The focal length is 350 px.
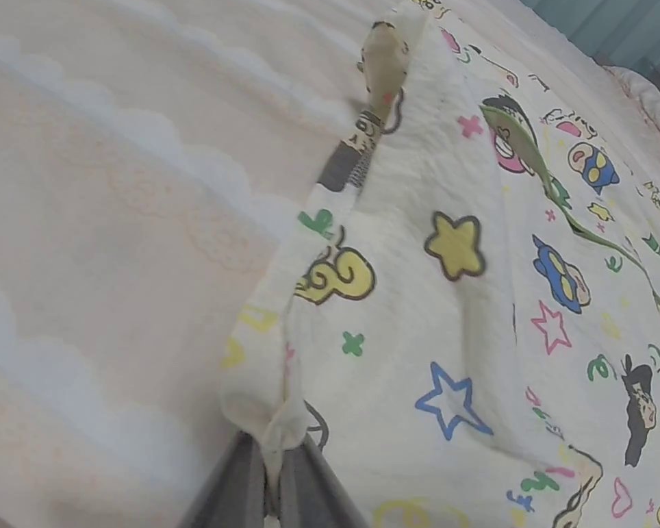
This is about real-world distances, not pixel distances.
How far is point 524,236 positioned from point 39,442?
0.214 meters

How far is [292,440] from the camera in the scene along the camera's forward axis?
8.0cm

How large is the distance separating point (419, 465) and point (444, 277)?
0.185 feet

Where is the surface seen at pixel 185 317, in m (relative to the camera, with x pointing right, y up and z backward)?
(-0.037, -0.014, -0.087)

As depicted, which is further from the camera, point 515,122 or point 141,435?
point 515,122

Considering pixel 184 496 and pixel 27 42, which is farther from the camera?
pixel 27 42

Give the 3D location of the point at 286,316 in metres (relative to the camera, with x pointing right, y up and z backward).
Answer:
(-0.012, -0.014, -0.097)

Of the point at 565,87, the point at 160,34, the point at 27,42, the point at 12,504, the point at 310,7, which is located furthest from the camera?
the point at 565,87

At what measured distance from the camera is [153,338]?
0.081 meters

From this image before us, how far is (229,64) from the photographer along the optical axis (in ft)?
0.471

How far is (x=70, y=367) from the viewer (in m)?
0.070

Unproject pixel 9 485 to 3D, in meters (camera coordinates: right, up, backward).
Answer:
(-0.076, -0.058, -0.057)

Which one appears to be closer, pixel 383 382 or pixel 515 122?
pixel 383 382

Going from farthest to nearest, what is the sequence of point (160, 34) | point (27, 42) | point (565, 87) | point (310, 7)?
point (565, 87)
point (310, 7)
point (160, 34)
point (27, 42)

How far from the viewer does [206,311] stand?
0.296 ft

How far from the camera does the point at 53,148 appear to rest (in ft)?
0.287

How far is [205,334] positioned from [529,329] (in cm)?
13.8

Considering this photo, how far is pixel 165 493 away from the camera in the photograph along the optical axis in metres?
0.069

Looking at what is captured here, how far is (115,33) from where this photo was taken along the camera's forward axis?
12.3 centimetres

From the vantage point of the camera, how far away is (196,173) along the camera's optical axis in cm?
10.6

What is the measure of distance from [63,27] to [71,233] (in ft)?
0.380

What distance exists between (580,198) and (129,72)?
30.3 cm

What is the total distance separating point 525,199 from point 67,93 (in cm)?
22.5
